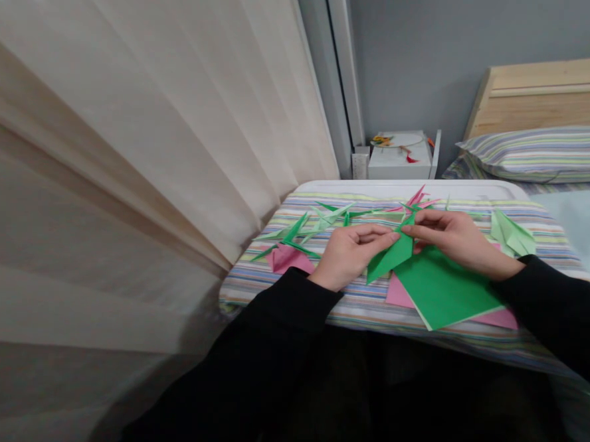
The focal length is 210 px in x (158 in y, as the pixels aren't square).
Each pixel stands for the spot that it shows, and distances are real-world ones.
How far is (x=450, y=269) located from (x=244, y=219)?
351mm

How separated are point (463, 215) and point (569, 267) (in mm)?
183

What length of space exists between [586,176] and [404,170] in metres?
0.60

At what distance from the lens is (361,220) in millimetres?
358

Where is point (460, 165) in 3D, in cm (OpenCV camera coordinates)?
(85.1, -39.7, 90.4)

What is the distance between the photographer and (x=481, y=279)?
211 millimetres

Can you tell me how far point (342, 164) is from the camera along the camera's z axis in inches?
34.76

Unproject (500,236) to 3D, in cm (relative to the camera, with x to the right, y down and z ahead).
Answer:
(30.8, 3.3, 24.8)

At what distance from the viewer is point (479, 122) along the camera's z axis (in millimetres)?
749

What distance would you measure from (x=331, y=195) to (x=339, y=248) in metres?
0.23

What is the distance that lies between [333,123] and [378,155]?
236 mm

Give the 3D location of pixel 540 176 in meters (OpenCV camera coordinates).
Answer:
(0.810, -0.202, 0.497)

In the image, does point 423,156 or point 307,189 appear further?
point 423,156

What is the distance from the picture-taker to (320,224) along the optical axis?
358 mm

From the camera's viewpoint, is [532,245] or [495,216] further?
[495,216]

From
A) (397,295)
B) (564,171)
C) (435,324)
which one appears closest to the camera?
(435,324)

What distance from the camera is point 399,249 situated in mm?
239

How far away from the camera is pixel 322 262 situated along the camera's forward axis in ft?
0.85

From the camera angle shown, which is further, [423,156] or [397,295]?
[423,156]

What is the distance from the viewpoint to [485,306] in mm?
192

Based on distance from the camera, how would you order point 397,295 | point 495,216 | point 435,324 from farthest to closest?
point 495,216 → point 397,295 → point 435,324

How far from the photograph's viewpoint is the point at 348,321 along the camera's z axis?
27.0 centimetres

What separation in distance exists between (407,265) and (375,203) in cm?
17.7
